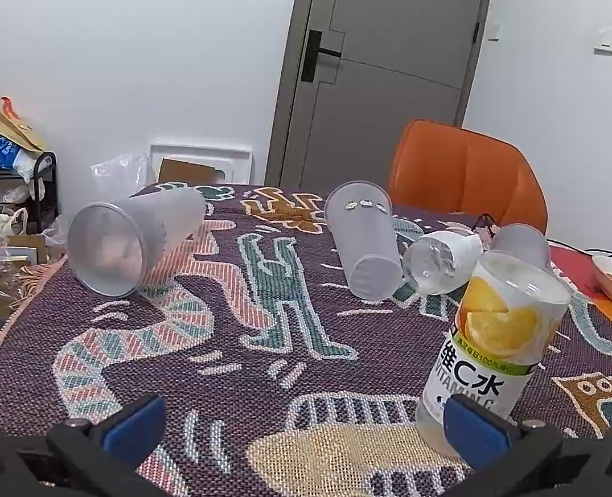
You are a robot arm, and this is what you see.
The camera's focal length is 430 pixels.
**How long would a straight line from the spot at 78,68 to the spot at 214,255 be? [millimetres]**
The spot at 78,68 and the spot at 214,255 are 1618 millimetres apart.

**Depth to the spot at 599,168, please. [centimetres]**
The spot at 599,168 lies at roughly 105.7 centimetres from the camera.

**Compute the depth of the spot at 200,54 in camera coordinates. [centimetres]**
In camera coordinates, the spot at 200,54 has a depth of 161.9 centimetres.

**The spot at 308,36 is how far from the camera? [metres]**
The spot at 308,36 lies at roughly 1.648 metres from the camera.

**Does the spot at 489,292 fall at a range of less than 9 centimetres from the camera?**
no

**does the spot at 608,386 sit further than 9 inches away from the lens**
yes

